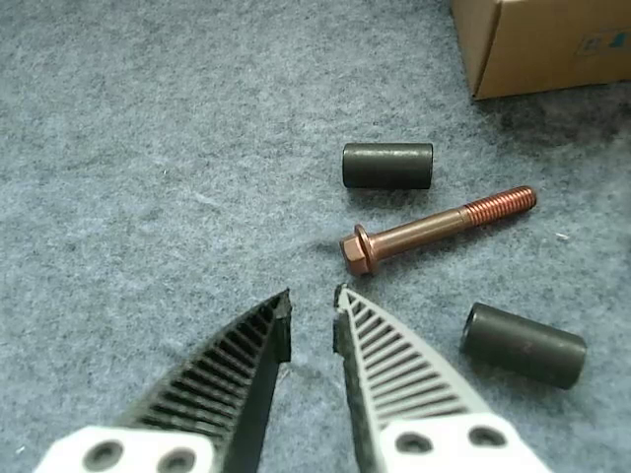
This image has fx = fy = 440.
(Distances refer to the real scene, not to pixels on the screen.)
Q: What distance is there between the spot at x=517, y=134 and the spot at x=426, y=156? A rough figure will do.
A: 2 inches
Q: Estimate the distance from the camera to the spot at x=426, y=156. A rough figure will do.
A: Approximately 7 inches.
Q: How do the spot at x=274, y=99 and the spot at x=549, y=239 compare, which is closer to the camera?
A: Closer: the spot at x=549, y=239
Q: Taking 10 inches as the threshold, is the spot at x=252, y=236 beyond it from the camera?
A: nope
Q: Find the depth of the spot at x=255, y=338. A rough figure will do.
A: About 4 inches.
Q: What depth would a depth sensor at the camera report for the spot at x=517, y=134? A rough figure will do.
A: About 7 inches.
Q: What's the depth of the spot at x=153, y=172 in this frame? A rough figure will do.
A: It's roughly 8 inches from the lens.
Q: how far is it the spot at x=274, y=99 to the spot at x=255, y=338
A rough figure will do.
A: About 5 inches apart.
